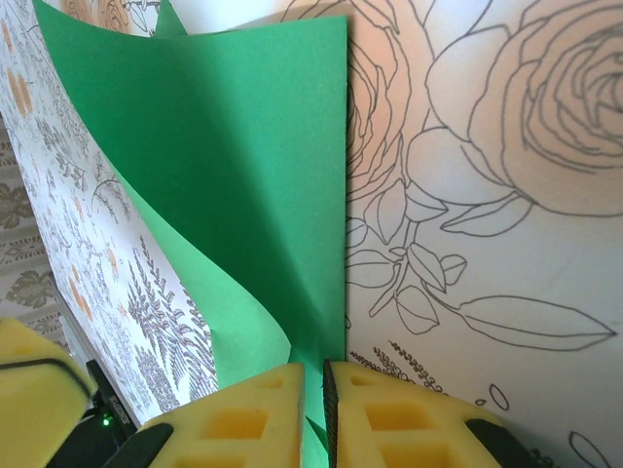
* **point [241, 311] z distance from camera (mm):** 102
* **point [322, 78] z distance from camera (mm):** 67
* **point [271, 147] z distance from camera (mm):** 79
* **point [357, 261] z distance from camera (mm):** 77
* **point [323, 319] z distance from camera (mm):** 86
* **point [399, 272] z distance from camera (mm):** 70
